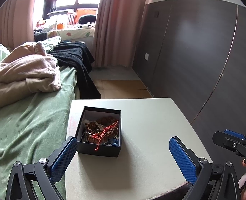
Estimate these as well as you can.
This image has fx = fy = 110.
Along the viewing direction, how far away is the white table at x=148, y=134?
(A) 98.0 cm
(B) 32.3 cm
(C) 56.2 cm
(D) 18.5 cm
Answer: (B) 32.3 cm
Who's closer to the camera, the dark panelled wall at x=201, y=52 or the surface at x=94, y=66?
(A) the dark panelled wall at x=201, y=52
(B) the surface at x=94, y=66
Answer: (A) the dark panelled wall at x=201, y=52
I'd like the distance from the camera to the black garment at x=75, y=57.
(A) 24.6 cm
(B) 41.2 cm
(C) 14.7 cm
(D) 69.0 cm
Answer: (D) 69.0 cm
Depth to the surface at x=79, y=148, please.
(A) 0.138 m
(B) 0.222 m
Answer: (B) 0.222 m
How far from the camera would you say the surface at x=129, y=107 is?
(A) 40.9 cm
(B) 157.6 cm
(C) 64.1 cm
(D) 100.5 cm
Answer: (A) 40.9 cm
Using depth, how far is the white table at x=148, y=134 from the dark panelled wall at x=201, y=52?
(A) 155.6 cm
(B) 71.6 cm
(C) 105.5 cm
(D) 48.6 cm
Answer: (B) 71.6 cm
